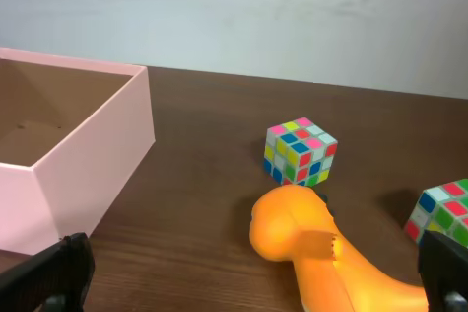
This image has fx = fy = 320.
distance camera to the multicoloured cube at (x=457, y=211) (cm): 27
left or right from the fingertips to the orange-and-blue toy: right
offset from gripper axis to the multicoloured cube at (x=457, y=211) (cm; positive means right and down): (18, 10)
